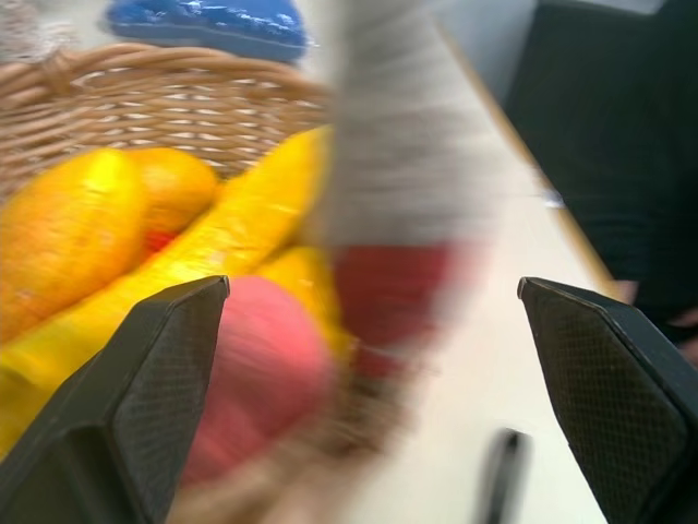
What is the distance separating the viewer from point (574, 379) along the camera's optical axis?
7.8 centimetres

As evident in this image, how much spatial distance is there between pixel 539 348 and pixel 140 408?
7.9 cm

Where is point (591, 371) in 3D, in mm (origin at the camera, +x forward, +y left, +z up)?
(73, -43, -19)

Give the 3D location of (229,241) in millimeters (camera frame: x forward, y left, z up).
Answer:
(165, 43, 7)

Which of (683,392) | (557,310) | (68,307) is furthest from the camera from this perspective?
(68,307)

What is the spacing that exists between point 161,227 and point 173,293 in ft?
0.377

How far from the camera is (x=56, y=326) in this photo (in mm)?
130

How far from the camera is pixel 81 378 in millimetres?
61

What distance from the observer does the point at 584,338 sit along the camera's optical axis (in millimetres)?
76

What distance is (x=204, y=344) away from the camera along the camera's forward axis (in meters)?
0.088

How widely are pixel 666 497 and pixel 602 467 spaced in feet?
0.035

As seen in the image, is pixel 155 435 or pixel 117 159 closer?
pixel 155 435

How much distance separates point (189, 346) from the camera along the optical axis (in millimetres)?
79

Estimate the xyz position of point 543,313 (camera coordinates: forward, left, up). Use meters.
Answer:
(0.092, -0.043, -0.012)

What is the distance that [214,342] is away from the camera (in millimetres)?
95

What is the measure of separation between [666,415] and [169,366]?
0.073 m

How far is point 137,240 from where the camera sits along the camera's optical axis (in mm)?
171

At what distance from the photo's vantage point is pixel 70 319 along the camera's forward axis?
0.132 meters

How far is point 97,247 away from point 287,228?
0.071 metres

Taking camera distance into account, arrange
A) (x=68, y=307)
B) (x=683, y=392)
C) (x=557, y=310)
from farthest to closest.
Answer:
(x=68, y=307), (x=557, y=310), (x=683, y=392)

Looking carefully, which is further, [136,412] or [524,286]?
[524,286]

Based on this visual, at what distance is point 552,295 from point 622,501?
0.038 m

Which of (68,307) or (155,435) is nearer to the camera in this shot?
(155,435)
